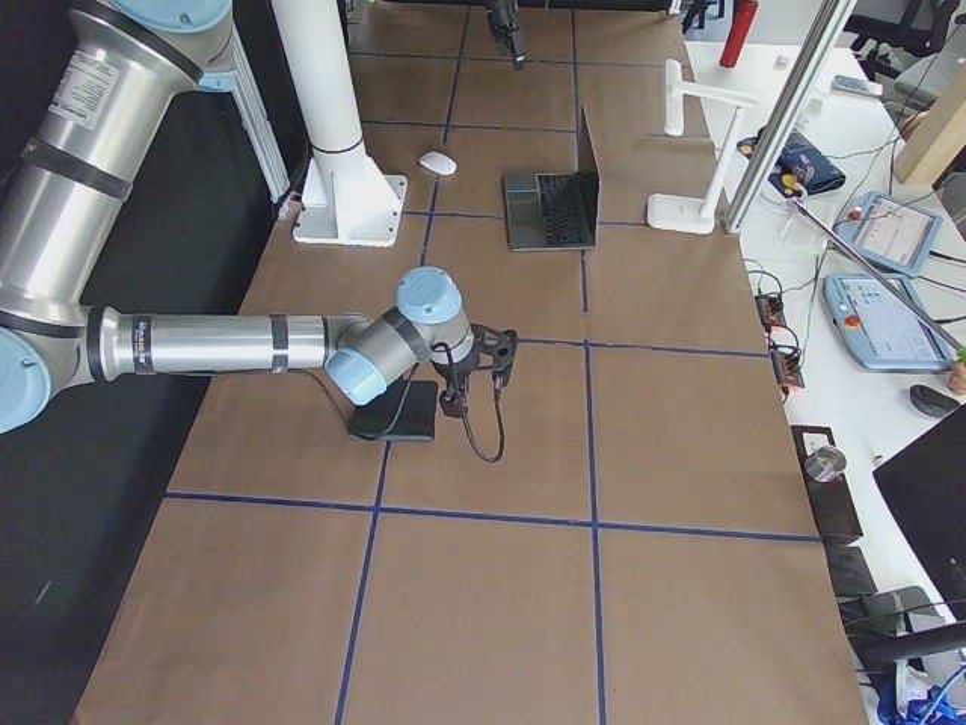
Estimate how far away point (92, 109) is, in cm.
52.0
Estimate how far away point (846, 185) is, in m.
1.71
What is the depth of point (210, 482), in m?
1.06
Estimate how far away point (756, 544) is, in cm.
98.9
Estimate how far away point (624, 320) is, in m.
1.28
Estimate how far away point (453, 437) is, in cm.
110.9
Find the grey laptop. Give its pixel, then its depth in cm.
(560, 209), 149.5 cm
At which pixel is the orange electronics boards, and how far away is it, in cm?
(787, 361), 129.0 cm
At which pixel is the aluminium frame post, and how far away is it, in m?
(827, 24), 1.020 m
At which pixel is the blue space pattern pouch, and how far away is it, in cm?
(800, 168), 171.9 cm
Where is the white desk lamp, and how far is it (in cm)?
(664, 213), 145.4 cm
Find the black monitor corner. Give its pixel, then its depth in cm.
(924, 484), 89.9 cm
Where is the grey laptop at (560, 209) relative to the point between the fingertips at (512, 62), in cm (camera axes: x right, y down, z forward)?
13.5, 33.8, 10.6
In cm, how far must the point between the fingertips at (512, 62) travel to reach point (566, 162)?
33.2
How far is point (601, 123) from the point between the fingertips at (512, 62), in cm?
45.0
